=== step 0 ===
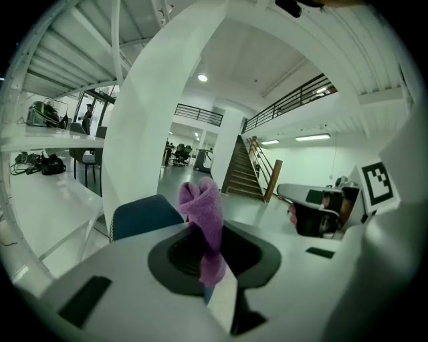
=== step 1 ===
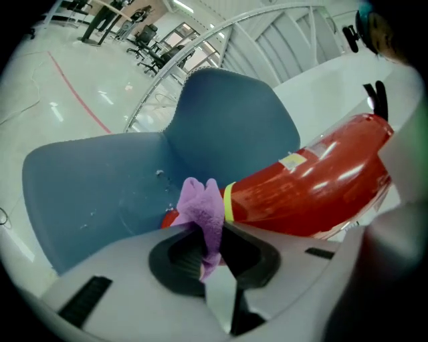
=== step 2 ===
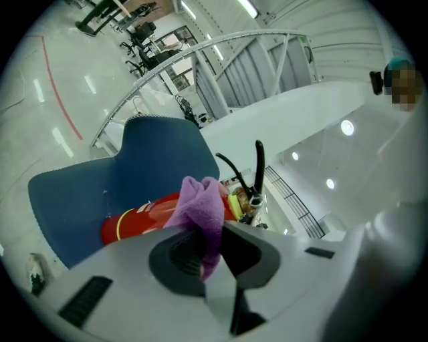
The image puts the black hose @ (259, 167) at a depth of 14.2 centimeters.
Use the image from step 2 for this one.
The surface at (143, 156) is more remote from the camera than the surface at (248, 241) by 26.9 centimeters.
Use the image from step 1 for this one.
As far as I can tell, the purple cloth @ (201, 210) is 9.1 centimeters from the camera.
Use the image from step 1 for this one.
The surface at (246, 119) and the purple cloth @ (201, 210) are 26.9 centimeters apart.
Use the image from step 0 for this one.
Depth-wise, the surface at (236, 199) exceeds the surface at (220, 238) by 219.9 centimeters.
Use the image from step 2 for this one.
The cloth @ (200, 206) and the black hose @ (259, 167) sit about 10.4 centimeters from each other.
